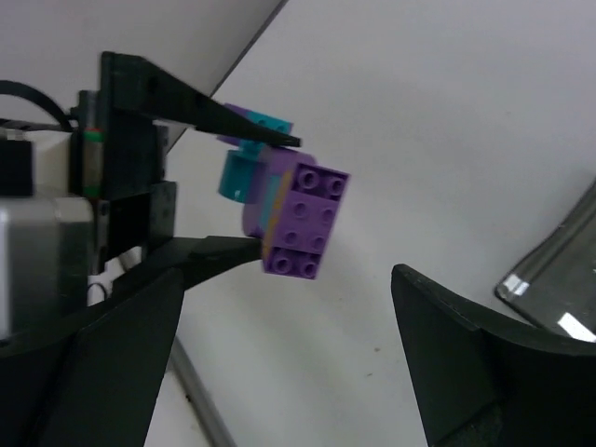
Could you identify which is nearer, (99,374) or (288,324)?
(99,374)

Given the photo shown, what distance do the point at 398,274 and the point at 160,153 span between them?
169mm

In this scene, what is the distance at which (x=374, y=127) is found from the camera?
48.3 cm

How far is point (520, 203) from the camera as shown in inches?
14.39

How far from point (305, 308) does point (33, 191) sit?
36.9 cm

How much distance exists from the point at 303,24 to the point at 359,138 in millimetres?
275

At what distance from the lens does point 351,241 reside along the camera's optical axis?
446mm

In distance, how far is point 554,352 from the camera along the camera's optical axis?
0.059 m

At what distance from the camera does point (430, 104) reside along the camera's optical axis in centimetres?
45.2

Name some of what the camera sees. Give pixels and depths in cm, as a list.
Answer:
- grey bin [559, 279]: 32.5 cm

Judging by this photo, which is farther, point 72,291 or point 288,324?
point 288,324

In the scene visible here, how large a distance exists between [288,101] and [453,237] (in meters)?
0.337

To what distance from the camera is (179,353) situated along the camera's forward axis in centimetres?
52.7

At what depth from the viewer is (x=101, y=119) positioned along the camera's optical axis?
5.99 inches

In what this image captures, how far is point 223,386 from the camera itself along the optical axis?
0.472m

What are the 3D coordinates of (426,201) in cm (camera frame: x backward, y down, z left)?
(-41.5, -2.8, -14.3)

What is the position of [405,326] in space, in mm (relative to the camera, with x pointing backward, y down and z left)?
(-128, 35, -37)
